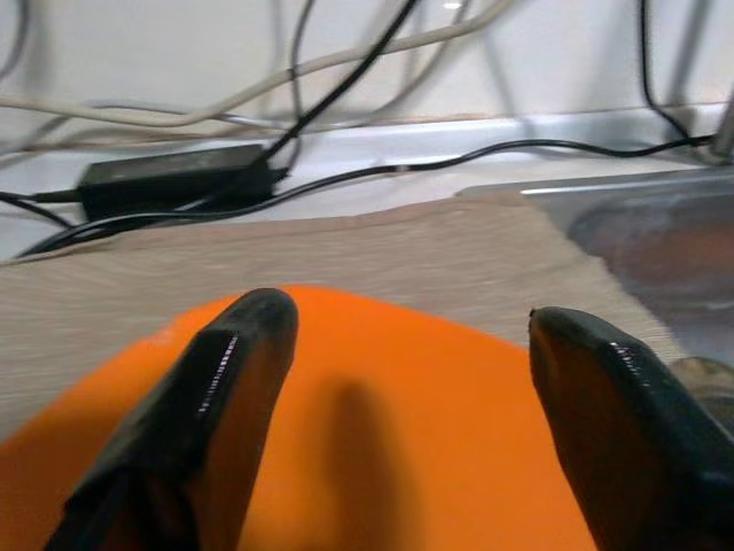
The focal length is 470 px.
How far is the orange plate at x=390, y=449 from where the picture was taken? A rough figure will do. approx. 151 mm
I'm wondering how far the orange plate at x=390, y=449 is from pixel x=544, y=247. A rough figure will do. approx. 171 mm
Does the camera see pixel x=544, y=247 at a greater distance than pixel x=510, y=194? nope
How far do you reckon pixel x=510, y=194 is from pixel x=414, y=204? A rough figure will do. approx. 69 mm
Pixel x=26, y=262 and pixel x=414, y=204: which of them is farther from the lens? pixel x=414, y=204
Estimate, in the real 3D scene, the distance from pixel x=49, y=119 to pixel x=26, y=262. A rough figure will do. approx. 151 mm
